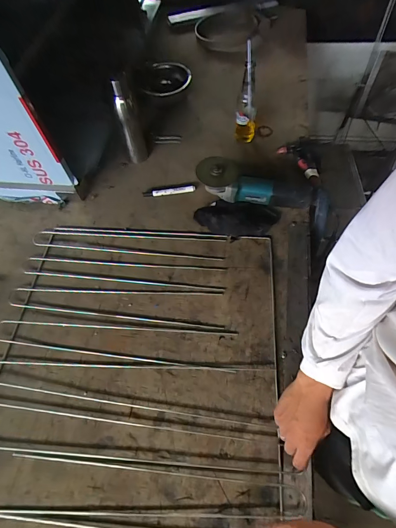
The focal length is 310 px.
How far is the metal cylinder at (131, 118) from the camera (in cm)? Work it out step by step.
Edge pixels: (117, 75), (141, 163)
Real span parallel to the image plane ≈ 24.1 cm
Apparent span = √((141 − 117)² + (163 − 75)²) = 91 px
Depth = focal length × real span ÷ apparent span = 310 × 24.1 ÷ 91 = 82.1 cm
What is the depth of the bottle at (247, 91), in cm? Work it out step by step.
Edge pixels: (248, 39), (247, 143)
Real span parallel to the image plane ≈ 28.0 cm
Apparent span = √((248 − 247)² + (143 − 39)²) = 104 px
Depth = focal length × real span ÷ apparent span = 310 × 28.0 ÷ 104 = 83.5 cm
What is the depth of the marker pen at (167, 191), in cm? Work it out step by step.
Edge pixels: (143, 194), (196, 187)
Real span parallel to the image plane ≈ 14.6 cm
Apparent span = √((196 − 143)² + (194 − 187)²) = 53 px
Depth = focal length × real span ÷ apparent span = 310 × 14.6 ÷ 53 = 85.4 cm
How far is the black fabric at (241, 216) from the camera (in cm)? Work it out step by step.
Edge pixels: (193, 215), (276, 223)
Real span parallel to the image plane ≈ 20.6 cm
Apparent span = √((276 − 193)² + (223 − 215)²) = 83 px
Depth = focal length × real span ÷ apparent span = 310 × 20.6 ÷ 83 = 76.9 cm
